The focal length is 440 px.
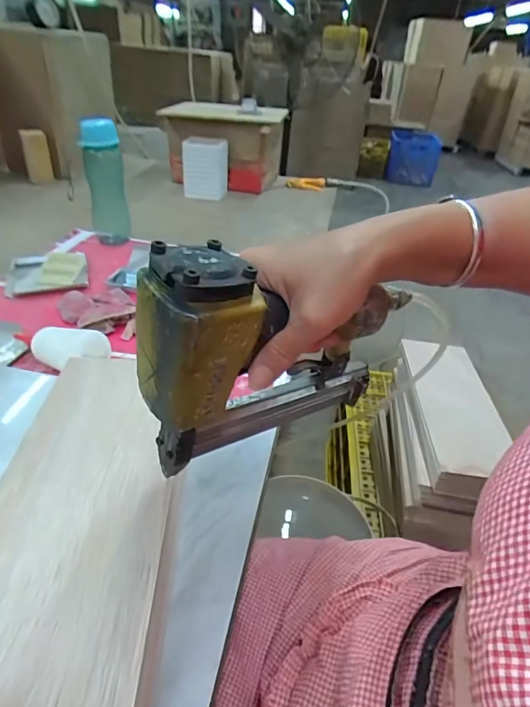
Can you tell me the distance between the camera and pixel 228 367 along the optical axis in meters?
0.25

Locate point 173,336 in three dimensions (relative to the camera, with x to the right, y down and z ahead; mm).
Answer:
(-48, -9, 227)

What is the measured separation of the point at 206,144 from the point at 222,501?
3.641 ft

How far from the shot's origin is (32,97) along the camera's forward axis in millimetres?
1209

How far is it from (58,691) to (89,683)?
15 millimetres

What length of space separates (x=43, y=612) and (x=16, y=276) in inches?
28.33

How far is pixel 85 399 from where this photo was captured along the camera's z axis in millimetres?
401

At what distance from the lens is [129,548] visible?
0.28 m

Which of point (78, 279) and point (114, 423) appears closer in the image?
point (114, 423)

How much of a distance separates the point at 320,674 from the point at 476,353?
1.70m

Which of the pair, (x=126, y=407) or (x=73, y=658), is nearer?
(x=73, y=658)

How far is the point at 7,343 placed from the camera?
631 mm

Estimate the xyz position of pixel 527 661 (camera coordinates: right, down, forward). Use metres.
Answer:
(0.090, 0.106, 0.151)

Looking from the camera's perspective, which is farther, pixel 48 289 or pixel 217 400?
pixel 48 289

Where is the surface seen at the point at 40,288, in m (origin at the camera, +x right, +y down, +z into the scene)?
(-0.398, -0.115, 0.777)

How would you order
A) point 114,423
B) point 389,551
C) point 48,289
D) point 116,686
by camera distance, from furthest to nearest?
point 48,289
point 389,551
point 114,423
point 116,686

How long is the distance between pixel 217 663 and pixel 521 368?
1.86 m

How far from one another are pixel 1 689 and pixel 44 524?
0.10 m

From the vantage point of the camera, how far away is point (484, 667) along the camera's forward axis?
0.16 metres

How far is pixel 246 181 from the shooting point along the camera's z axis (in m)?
1.36

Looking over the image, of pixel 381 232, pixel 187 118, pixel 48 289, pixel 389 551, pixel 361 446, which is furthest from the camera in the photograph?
pixel 187 118

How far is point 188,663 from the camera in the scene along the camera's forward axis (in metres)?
0.31

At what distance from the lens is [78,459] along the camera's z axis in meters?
0.35
